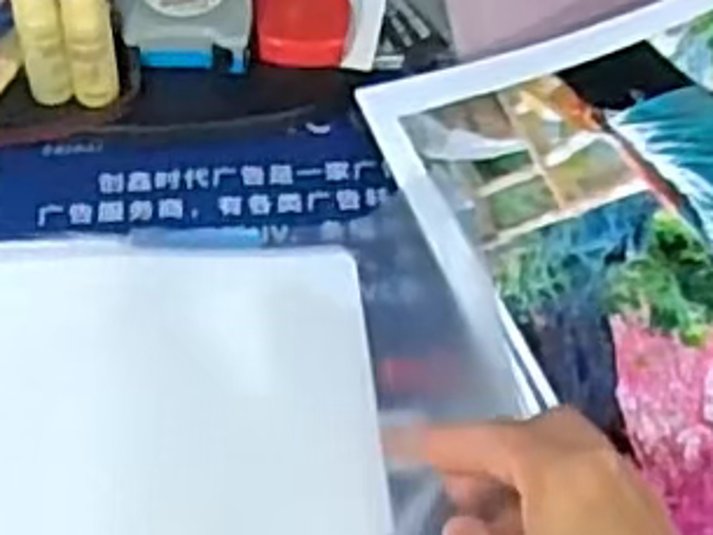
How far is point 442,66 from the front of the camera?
651 mm

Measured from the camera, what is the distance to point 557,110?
61.2cm

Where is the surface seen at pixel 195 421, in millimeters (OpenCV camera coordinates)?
(-65, 62, 521)

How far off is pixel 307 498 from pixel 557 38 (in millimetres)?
281

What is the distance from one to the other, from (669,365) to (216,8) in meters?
0.268

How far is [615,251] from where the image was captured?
55.9cm

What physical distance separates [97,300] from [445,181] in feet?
0.532

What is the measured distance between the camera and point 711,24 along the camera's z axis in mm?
637

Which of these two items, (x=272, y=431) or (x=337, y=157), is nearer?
(x=272, y=431)

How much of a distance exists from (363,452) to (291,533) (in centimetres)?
4.4

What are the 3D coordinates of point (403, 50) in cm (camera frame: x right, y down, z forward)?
(2.4, -11.1, 66.3)

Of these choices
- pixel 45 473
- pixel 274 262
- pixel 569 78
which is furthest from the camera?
pixel 569 78

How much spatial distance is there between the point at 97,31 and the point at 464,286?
0.201m

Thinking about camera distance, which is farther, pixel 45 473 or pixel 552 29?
pixel 552 29

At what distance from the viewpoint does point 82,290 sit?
1.803 feet

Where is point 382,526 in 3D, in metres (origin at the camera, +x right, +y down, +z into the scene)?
(0.009, 0.097, 0.493)

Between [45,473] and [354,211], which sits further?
[354,211]

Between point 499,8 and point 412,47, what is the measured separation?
2.01 inches

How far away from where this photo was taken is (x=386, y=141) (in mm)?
604

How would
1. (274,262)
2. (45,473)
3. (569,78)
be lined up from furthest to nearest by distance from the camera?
1. (569,78)
2. (274,262)
3. (45,473)

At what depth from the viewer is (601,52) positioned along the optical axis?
0.637 metres

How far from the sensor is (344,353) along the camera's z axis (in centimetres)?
54.1

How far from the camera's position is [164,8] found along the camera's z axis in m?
0.614
